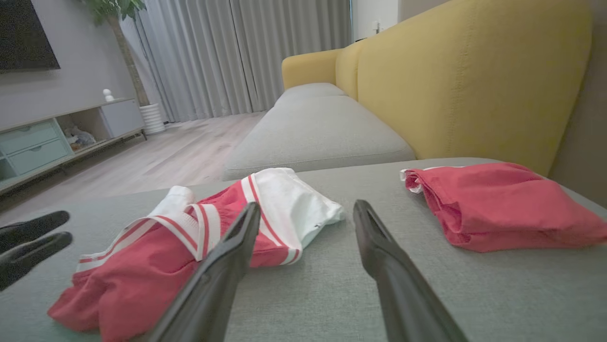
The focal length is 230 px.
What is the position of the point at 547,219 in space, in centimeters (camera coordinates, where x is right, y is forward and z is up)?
(21.9, 20.1, -2.7)

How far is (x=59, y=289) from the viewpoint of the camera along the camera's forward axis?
24.3 cm

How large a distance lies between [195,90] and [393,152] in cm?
366.0

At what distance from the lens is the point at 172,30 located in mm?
3123

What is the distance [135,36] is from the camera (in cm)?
309.1

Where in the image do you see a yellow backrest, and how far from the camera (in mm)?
(464, 80), 486 mm

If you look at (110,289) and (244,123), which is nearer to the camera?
(110,289)

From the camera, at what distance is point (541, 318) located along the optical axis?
6.61 inches

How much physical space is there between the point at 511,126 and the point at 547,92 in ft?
0.30

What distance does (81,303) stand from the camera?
189 millimetres

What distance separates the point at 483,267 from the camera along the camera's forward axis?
0.21 m

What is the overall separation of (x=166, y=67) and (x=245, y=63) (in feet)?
3.81

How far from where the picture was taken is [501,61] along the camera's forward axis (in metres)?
0.45

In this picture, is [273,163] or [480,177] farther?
[273,163]

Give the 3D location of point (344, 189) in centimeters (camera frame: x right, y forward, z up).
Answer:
(6.4, 36.2, 0.1)

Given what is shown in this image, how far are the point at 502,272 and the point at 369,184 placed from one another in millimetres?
201

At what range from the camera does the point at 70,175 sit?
1.95m

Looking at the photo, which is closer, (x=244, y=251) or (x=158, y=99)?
(x=244, y=251)
